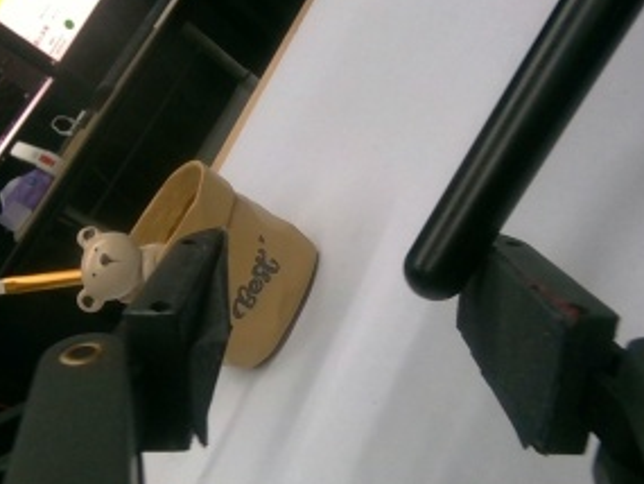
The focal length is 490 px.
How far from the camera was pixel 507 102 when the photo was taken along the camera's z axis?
0.08 meters

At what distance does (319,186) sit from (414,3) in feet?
0.47

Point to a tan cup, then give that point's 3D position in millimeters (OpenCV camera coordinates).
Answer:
(254, 283), at (-32, 20, 227)

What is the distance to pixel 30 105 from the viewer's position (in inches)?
56.60

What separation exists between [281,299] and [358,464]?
87mm

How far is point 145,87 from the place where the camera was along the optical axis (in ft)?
5.38

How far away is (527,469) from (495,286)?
0.08 m

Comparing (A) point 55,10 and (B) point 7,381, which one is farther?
(B) point 7,381

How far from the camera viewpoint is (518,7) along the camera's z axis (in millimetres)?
242

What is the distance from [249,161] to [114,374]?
1.170 ft

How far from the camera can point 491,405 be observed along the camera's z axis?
151 mm

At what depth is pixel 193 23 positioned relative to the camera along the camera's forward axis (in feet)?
5.45

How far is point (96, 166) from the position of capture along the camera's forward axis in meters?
1.58

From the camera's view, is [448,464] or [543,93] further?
[448,464]

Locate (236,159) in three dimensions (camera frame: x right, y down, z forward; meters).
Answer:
(-0.077, -0.074, 0.435)

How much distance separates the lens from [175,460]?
26.3cm

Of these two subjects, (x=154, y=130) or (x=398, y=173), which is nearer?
(x=398, y=173)

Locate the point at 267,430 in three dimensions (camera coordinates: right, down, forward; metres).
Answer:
(-0.025, 0.085, 0.220)

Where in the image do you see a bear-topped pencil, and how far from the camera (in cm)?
[107,265], 19.2 cm
